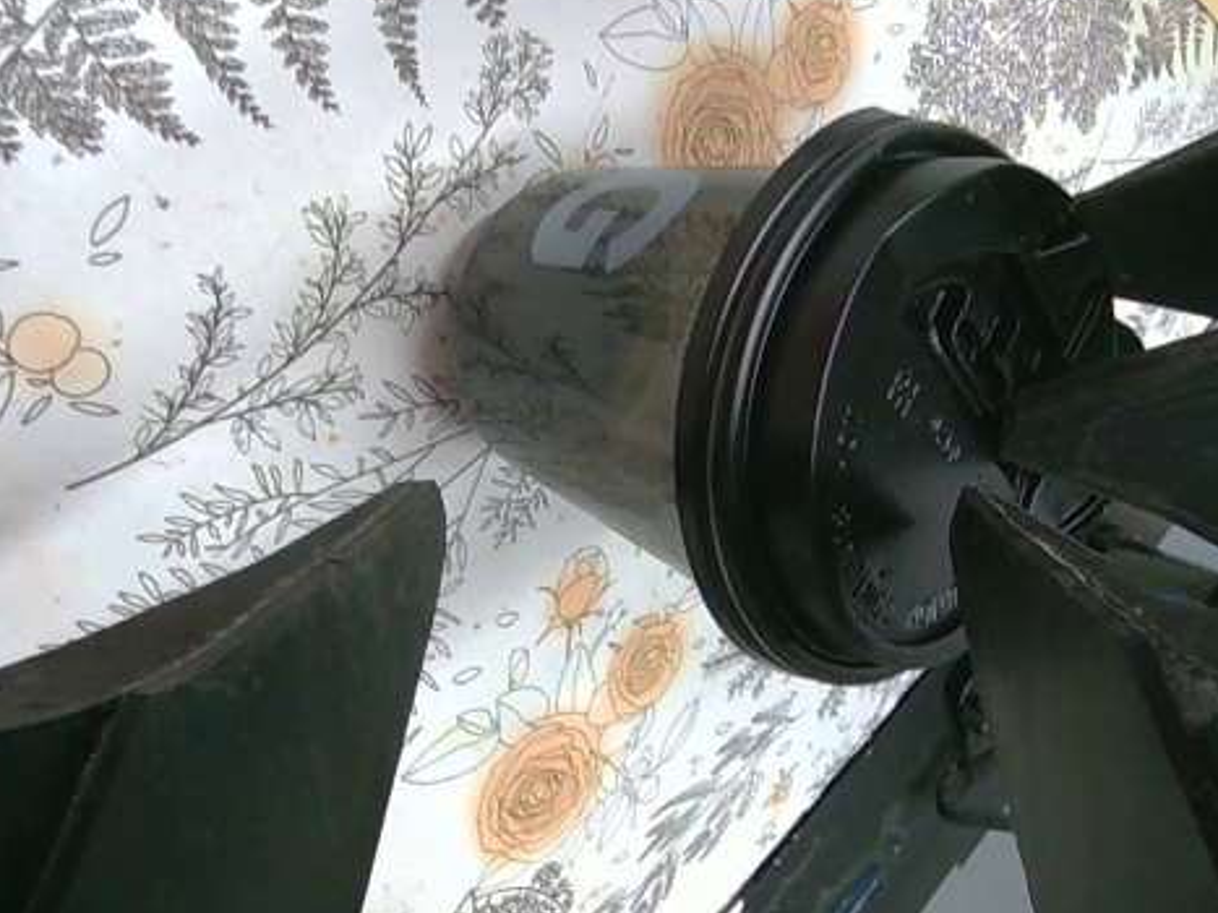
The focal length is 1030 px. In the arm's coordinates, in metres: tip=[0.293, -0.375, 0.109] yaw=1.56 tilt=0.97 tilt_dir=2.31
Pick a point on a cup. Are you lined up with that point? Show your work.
Cup: pixel (760, 366)
Where the gripper would land, going straight down: (698, 511)
Offset right in the picture ≈ -0.001 m
Offset up in the picture ≈ 0.024 m
Picture right, in the arm's axes = (cos(yaw), sin(yaw)) = (cos(1.56), sin(1.56)) = (0.011, 1.000)
Picture up, in the arm's axes = (-sin(yaw), cos(yaw)) = (-1.000, 0.011)
Move = offset right × picture right + offset up × picture up = -0.001 × (0.011, 1.000) + 0.024 × (-1.000, 0.011) = (-0.024, -0.001) m
New position = tip + move = (0.293, -0.375) + (-0.024, -0.001) = (0.269, -0.376) m
Distance to move = √((-0.024)² + (-0.001)²) = 0.024 m
Lined up (within 0.02 m)? 0.024 ≥ 0.02, so no
